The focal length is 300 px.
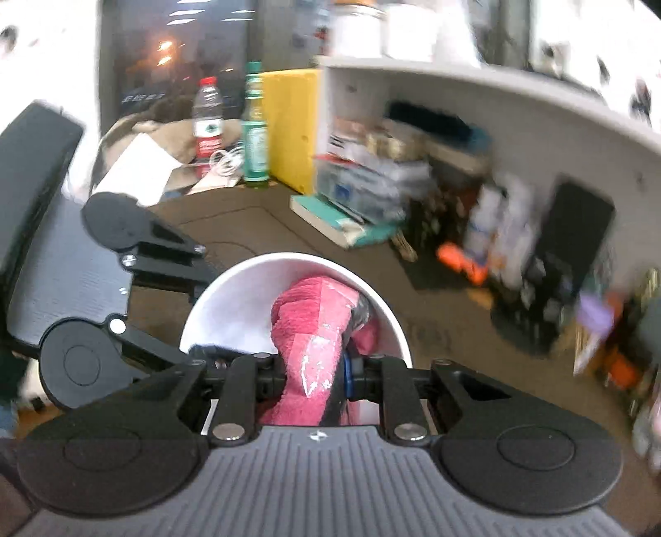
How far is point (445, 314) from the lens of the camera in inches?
11.59

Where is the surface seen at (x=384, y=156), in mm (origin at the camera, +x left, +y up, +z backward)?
(-83, 145, -368)

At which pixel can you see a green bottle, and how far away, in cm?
(253, 124), 50.3 cm

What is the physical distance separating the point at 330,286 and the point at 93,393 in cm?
11.4

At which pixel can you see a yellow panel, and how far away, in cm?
[293, 124], 48.3 cm

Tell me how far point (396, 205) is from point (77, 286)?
35.6 centimetres

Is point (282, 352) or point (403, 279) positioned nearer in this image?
point (282, 352)

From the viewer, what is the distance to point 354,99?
44.1 centimetres

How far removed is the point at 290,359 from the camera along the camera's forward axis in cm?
10.4

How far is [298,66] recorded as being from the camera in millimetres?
976

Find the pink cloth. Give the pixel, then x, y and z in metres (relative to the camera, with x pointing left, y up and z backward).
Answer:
(309, 322), at (0.004, -0.019, -0.112)

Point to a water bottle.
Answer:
(207, 120)

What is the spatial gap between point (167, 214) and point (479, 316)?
444mm

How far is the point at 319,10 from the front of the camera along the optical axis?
890 mm

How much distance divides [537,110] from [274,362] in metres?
0.442

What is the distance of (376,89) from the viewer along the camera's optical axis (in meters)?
0.447

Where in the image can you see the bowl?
[231, 298]

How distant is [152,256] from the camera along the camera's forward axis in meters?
0.165

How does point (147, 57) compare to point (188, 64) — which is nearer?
point (147, 57)

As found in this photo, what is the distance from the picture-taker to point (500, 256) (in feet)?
1.105

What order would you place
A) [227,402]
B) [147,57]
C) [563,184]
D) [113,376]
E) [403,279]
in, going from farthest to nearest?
[147,57] → [403,279] → [563,184] → [113,376] → [227,402]

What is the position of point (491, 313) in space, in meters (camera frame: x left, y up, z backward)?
(-0.187, -0.047, -0.297)
